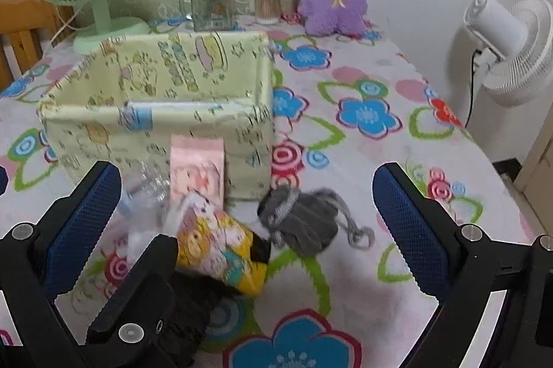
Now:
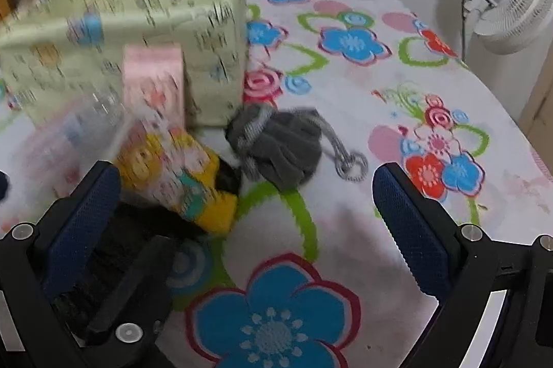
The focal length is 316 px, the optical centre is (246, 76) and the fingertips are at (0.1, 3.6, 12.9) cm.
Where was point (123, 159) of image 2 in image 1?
[181, 241]
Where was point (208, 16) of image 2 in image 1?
[248, 117]
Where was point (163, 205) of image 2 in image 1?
[211, 276]
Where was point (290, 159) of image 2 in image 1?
[311, 235]
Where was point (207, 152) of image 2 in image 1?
[243, 228]
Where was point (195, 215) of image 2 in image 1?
[235, 282]
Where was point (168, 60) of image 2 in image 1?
[211, 150]
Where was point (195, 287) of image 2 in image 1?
[230, 334]
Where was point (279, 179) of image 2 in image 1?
[300, 248]
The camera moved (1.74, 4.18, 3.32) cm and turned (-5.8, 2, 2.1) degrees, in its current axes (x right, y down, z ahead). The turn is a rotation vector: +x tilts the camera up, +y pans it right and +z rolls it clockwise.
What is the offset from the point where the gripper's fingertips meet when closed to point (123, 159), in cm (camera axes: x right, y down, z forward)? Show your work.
Match in image 1: (181, 241)
Lens distortion: significant, but it mostly cancels in the depth
With the camera's turn undone = (181, 241) rotated by (5.8, -2, -2.1) degrees = (178, 206)
Disparity in x = 178 - 123 = 55 px
Pixels from centre = 178 - 246 = -68 px
Depth = (focal length · move right - pixels from centre · move ahead) / disparity = (316 · 1.74 - (-68) · 3.32) / 55 = (549.84 - (-225.76)) / 55 = 775.6 / 55 = 14.1 cm
Right of the camera ≈ -6.0 cm
Down from the camera ≈ 4.0 cm
From the fingertips = (right, down, depth) - fingertips = (-6.0, 4.0, 14.1) - (0.1, 3.6, 12.9) = (-6.1, 0.4, 1.2) cm
Is that point where the fingertips would close? no
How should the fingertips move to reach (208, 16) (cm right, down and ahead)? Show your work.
Match in image 1: (248, 117)
Lens distortion: small
With the camera's turn undone = (248, 117) rotated by (5.8, -2, -2.1) degrees = (238, 85)
Disparity in y = 85 - 16 = 69 px
Pixels from centre = 85 - 76 = 9 px
Depth = (focal length · move down - pixels from centre · move ahead) / disparity = (316 · 4.18 - 9 · 3.32) / 69 = (1320.88 - 29.88) / 69 = 1291 / 69 = 18.7 cm
Right of the camera = (x - centre x) · depth / focal length = (208 - 246) · 18.7 / 316 = -2.2 cm
Down from the camera = (y - centre y) · depth / focal length = (16 - 76) · 18.7 / 316 = -3.6 cm
From the fingertips = (right, down, depth) - fingertips = (-2.2, -3.6, 18.7) - (0.1, 3.6, 12.9) = (-2.3, -7.2, 5.8) cm
Is that point where the fingertips would close? no
